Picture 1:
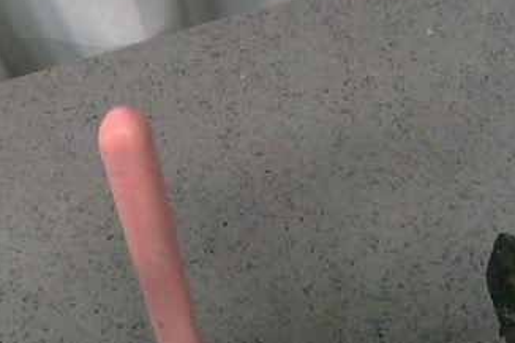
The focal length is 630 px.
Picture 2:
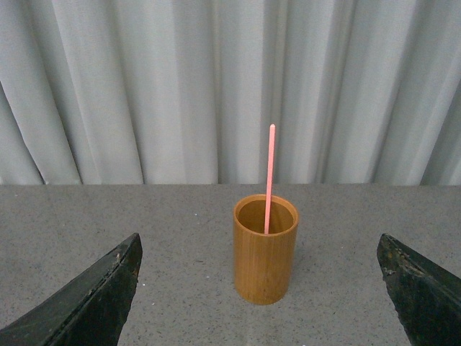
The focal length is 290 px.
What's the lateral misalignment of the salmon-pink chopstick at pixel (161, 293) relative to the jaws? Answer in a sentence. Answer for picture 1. It comes to 8 millimeters to the left.
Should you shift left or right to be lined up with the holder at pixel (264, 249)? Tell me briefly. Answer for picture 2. The holder at pixel (264, 249)? right.
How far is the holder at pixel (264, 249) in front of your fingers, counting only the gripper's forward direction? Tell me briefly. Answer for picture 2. Looks like 171 millimeters.
